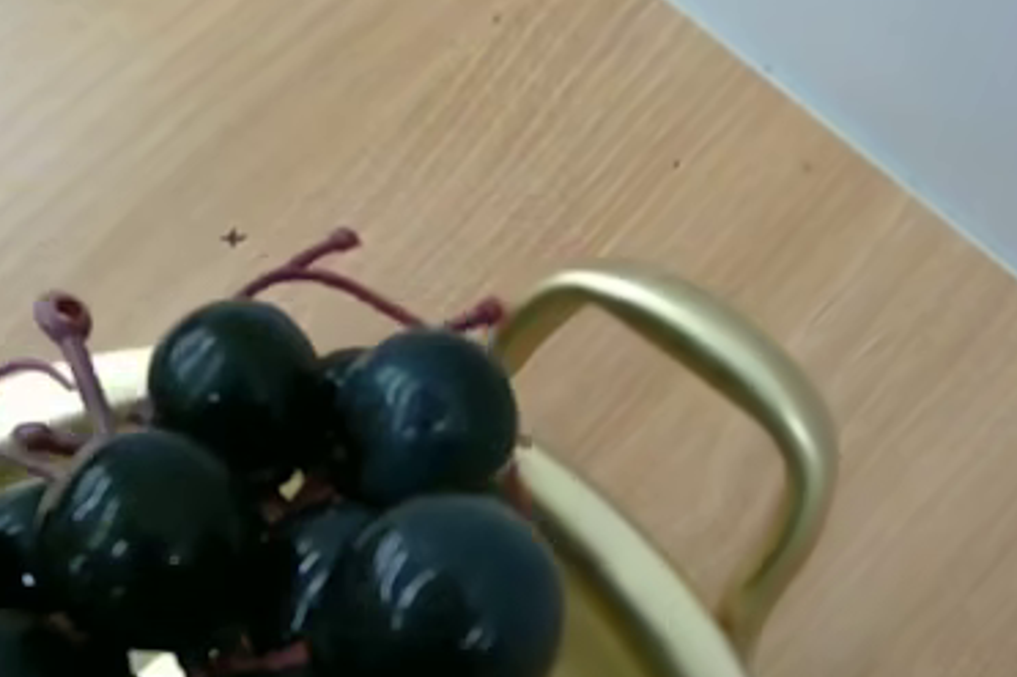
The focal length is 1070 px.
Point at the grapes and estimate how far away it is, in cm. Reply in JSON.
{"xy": [182, 568], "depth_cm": 10.4}
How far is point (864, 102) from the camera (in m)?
0.241
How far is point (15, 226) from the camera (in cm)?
24.9
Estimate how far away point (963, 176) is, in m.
0.234
